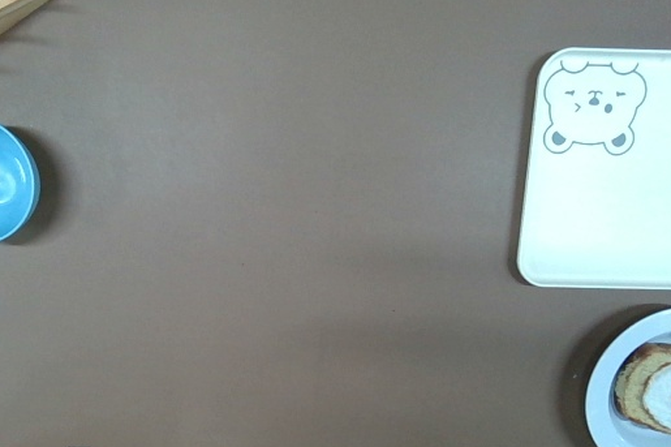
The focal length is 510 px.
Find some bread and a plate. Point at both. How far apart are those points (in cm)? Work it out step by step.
Bread: at (653, 356), depth ≈ 58.6 cm
Plate: at (603, 222), depth ≈ 59.0 cm
Gap in the image plane ≈ 16.7 cm
Depth gap = 59.0 - 58.6 = 0.4 cm
Distance = √(gap in the image plane² + depth gap²) = √(16.7² + 0.4²) = 16.7 cm
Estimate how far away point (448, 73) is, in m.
0.561
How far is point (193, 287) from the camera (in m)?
0.605
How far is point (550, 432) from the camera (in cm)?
64.0
